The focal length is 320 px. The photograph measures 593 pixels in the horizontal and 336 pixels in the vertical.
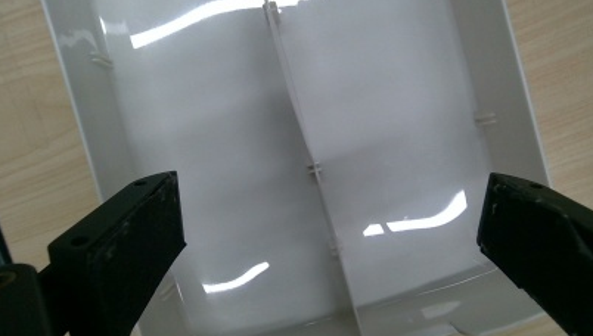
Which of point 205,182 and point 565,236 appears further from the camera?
point 205,182

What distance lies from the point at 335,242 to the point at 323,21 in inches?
4.19

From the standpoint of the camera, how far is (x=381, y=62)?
153mm

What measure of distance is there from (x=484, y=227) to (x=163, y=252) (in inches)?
3.52

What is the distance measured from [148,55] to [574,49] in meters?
0.20

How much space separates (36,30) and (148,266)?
147 mm

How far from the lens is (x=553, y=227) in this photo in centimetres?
6.9

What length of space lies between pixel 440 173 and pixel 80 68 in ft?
0.55

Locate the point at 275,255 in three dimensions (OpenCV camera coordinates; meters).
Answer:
(-0.010, 0.043, 0.156)

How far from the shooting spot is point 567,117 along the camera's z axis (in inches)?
6.00

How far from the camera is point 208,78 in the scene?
6.05 inches

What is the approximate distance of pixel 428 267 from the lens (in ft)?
0.51

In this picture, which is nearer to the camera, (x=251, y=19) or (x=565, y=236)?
(x=565, y=236)

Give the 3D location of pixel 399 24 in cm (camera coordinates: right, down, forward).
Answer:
(4.9, -6.9, 15.2)

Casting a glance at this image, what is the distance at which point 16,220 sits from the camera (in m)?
0.16

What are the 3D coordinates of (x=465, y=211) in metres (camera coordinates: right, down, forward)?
(0.082, 0.021, 0.154)

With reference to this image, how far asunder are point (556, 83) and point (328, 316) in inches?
6.25

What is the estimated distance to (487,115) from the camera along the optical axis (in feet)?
0.50

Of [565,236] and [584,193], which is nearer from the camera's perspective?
[565,236]

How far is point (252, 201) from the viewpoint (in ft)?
0.51

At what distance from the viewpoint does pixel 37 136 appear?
15.6 cm
